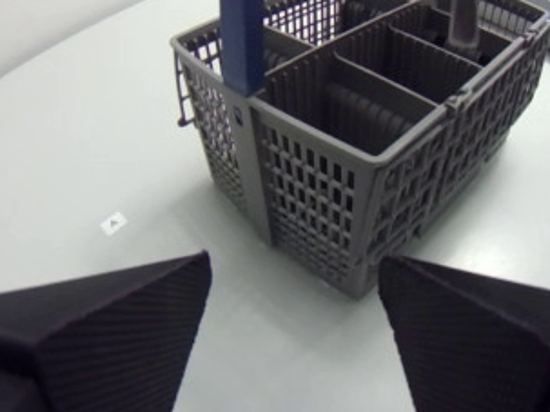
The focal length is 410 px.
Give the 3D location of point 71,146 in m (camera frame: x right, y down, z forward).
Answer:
(-0.191, -0.052, 0.350)

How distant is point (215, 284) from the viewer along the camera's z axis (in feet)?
0.821

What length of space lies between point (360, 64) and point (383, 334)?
0.157m

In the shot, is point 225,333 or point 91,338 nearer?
point 91,338

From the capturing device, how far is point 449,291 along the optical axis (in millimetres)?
72

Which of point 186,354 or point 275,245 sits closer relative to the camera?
point 186,354

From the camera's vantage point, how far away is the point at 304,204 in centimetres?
19.6

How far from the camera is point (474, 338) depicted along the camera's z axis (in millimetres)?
61

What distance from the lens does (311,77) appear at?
0.674ft

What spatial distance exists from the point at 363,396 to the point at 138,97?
13.37 inches

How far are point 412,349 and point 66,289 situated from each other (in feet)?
0.250

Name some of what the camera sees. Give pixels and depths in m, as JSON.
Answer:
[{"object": "basket", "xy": [322, 178], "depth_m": 0.171}]

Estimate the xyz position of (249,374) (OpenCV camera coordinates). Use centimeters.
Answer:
(-1.4, 9.2, 21.2)

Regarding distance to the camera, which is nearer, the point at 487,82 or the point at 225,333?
the point at 487,82

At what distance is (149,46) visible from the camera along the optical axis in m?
0.461

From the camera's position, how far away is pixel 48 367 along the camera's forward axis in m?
0.047

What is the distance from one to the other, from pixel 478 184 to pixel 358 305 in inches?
5.38

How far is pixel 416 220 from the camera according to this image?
209mm
